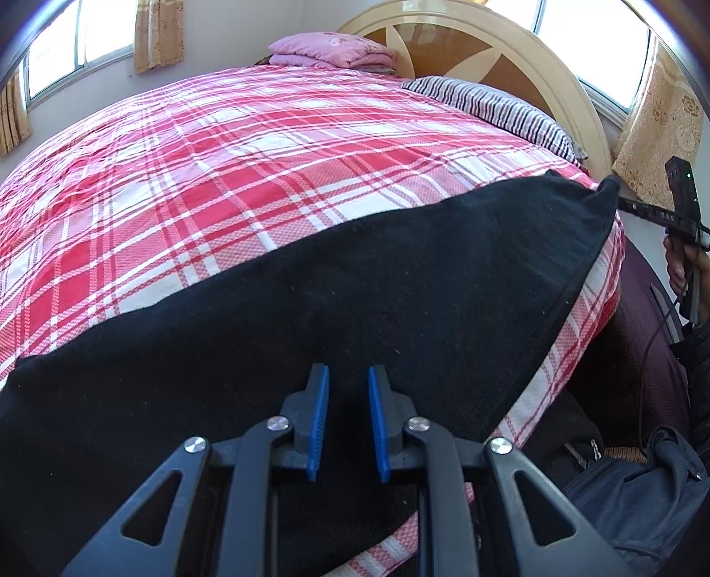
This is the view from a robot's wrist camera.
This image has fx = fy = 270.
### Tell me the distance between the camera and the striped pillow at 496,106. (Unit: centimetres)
56.8 cm

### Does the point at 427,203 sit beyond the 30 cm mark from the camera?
No

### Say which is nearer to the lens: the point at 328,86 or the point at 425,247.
The point at 425,247

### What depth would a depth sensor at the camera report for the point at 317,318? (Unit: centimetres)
13.5 cm

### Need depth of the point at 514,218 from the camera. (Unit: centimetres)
19.5 cm

